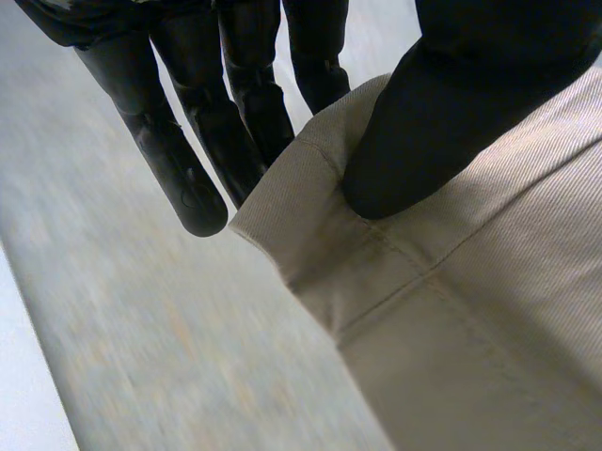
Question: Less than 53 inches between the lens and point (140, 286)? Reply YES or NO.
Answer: YES

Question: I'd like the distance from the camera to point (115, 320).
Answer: 664 millimetres

